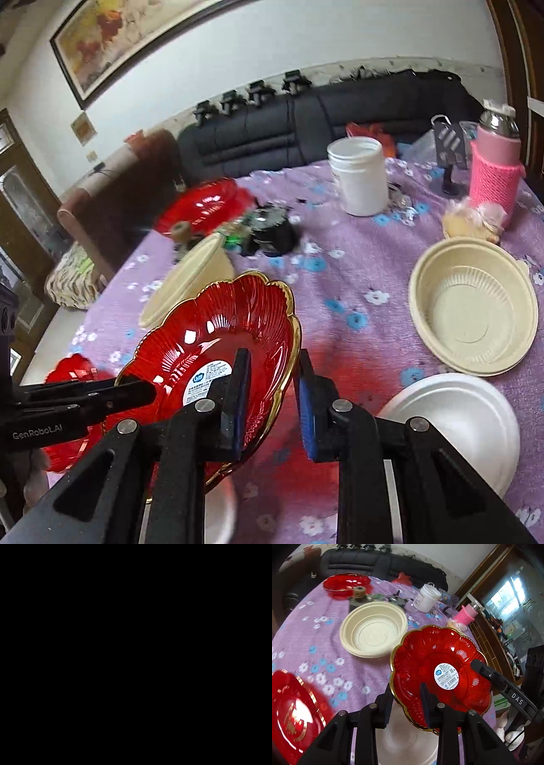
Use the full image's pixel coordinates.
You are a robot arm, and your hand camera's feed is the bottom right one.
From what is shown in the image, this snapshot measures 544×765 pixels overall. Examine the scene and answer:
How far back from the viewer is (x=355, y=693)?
17.7 centimetres

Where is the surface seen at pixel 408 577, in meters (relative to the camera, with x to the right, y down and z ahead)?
(0.010, -0.845, 0.866)

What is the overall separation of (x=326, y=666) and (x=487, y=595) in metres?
1.794

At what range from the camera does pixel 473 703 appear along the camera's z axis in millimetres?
127

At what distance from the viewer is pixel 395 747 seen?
0.153m

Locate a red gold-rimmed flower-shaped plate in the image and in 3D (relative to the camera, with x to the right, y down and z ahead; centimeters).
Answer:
[430, 659], at (3.9, 0.3, 17.4)

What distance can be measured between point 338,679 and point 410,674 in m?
0.147

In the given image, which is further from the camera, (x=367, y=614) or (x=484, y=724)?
(x=367, y=614)

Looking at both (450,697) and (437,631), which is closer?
(450,697)

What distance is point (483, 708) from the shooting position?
10.8cm

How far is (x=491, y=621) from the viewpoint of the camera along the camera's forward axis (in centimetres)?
83.0

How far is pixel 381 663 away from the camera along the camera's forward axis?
0.763 feet

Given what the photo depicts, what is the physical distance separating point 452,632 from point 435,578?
1402 mm

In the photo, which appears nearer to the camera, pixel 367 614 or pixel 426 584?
pixel 367 614

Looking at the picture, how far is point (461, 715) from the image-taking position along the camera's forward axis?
0.065m

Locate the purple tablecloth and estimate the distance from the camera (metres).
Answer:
(323, 639), 0.189 metres

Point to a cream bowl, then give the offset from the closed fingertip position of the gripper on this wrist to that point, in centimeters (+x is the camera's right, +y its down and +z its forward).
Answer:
(374, 629), offset (-8.2, -10.6, 11.2)

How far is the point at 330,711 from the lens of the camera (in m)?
0.137

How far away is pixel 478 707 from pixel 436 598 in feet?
1.288

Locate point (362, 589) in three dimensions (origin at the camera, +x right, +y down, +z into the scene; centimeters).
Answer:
(-11.3, -17.3, 20.2)
